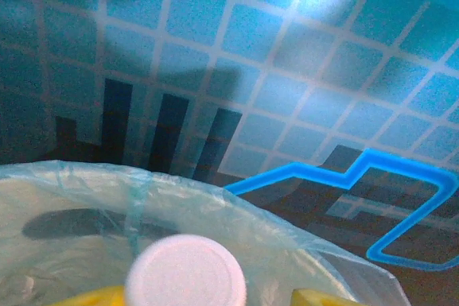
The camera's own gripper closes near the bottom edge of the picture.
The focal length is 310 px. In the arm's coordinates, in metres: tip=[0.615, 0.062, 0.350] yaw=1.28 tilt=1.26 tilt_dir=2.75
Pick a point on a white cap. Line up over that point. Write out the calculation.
White cap: pixel (185, 298)
Going straight down, the gripper lands at: (208, 303)
Offset right in the picture ~ -0.010 m
Offset up in the picture ~ -0.005 m
Picture right, in the arm's axes = (cos(yaw), sin(yaw)) = (cos(1.28), sin(1.28)) = (0.287, 0.958)
Picture up, in the arm's axes = (-sin(yaw), cos(yaw)) = (-0.958, 0.287)
Move = offset right * picture right + offset up * picture up = -0.010 * (0.287, 0.958) + (-0.005) * (-0.958, 0.287) = (0.002, -0.011) m
Target = tip + move = (0.615, 0.062) + (0.002, -0.011) = (0.617, 0.051) m
Distance to move = sqrt(0.002**2 + (-0.011)**2) = 0.011 m
Lined up before the move (within 0.02 m)? 0.011 < 0.02, so yes
